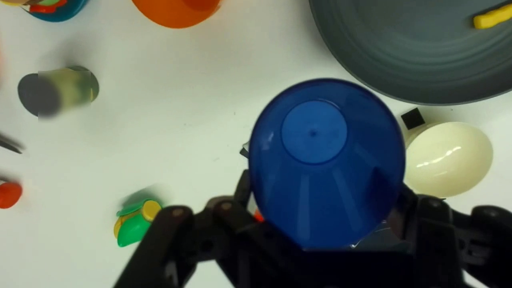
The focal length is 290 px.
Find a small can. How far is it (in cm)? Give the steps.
Location: (56, 90)
Endpoints: (55, 70), (62, 111)
Span in the image = sqrt((62 - 55)**2 + (111 - 70)**2) = 42 px
Physical span ~ 4.3 cm
Depth = focal length * physical span / span in the image = 290 * 4.3 / 42 = 29.7 cm
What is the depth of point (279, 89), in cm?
32.0
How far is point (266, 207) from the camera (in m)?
0.14
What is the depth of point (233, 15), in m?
0.29
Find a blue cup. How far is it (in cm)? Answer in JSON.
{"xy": [297, 149], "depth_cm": 16.4}
